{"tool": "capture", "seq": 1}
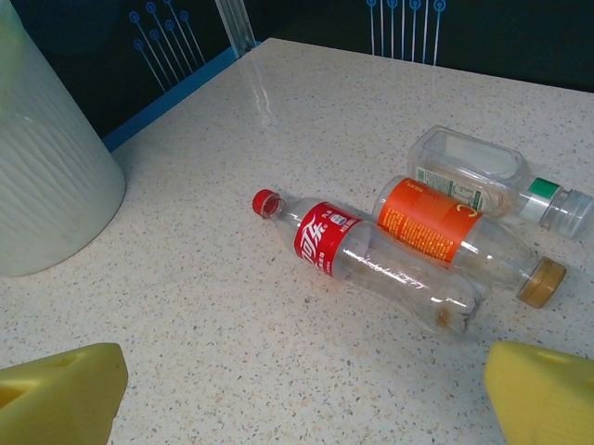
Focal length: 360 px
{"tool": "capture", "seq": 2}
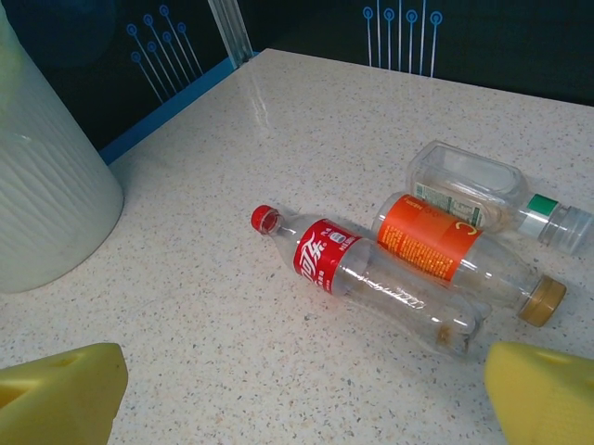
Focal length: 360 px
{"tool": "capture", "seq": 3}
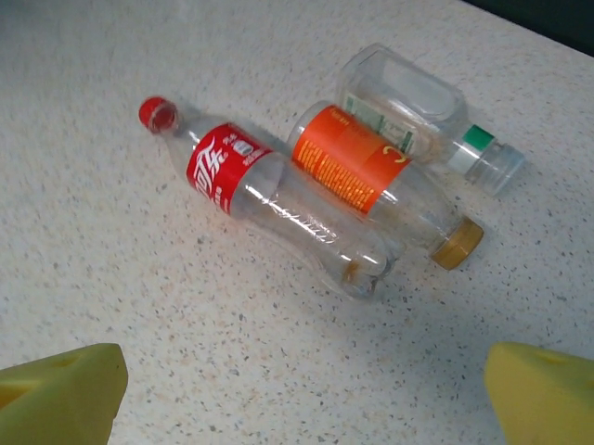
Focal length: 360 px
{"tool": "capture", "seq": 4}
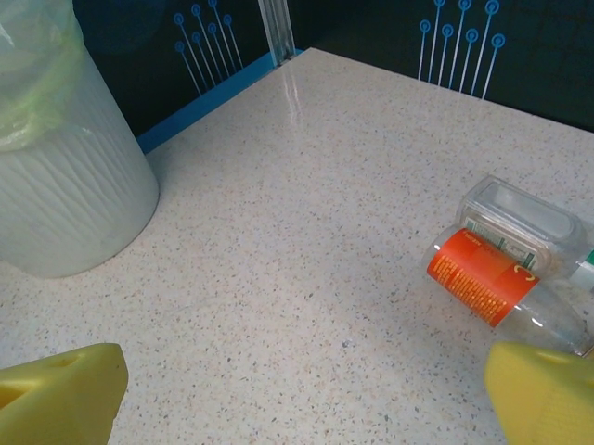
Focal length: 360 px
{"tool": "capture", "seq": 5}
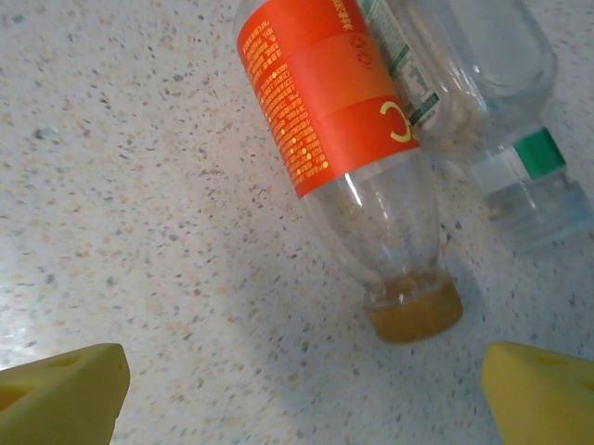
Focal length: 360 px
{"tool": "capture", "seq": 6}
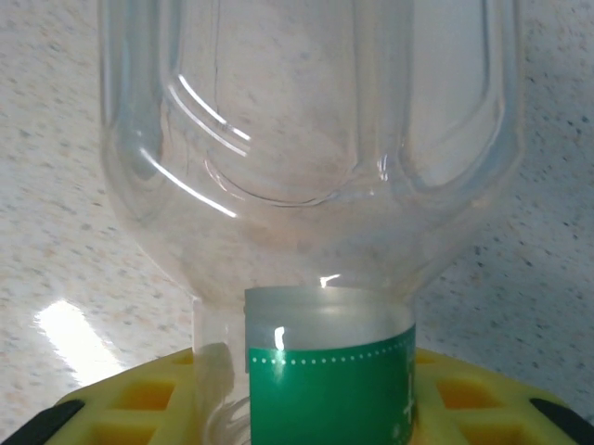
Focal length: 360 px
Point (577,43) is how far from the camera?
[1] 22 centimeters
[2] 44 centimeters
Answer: [1]
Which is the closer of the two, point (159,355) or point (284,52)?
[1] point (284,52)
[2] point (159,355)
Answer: [2]
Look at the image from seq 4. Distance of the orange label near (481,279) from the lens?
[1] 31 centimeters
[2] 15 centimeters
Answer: [1]
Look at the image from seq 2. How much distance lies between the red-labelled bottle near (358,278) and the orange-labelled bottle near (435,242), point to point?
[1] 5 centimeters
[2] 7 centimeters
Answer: [2]
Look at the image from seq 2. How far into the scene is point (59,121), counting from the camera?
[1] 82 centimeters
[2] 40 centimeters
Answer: [2]
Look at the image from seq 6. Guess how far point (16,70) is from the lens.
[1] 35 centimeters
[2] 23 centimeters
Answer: [2]
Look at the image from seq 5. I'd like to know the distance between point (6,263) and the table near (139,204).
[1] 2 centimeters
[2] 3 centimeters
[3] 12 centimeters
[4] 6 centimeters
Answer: [4]
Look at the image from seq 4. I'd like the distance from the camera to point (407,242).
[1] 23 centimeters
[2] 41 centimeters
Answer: [2]
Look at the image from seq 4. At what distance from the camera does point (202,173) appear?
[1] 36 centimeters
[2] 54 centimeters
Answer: [2]
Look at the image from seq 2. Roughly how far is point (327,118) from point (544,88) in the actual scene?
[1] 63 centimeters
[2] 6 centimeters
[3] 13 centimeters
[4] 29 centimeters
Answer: [4]
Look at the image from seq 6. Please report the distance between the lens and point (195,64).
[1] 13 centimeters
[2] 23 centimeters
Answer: [2]
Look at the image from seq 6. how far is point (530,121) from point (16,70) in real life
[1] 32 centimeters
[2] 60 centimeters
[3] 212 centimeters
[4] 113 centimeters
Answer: [1]
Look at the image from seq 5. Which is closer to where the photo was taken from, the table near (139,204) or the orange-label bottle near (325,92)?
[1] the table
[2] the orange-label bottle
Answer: [2]
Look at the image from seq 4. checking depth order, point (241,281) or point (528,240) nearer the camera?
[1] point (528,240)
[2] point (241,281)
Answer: [1]
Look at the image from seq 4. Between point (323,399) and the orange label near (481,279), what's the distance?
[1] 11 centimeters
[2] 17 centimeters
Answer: [2]
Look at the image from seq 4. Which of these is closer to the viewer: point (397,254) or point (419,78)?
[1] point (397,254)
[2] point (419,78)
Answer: [1]
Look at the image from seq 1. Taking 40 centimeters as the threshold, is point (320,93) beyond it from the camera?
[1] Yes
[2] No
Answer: [1]
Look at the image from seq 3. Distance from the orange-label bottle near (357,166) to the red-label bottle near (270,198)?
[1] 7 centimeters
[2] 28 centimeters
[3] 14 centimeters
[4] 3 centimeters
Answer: [1]
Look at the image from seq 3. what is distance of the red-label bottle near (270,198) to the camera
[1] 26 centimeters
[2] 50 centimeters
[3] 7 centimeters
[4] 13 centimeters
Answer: [1]
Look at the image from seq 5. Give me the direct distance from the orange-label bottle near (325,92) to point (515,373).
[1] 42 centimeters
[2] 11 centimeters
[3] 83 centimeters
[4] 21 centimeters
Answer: [2]
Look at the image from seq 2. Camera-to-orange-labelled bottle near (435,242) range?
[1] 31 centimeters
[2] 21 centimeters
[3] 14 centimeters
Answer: [1]
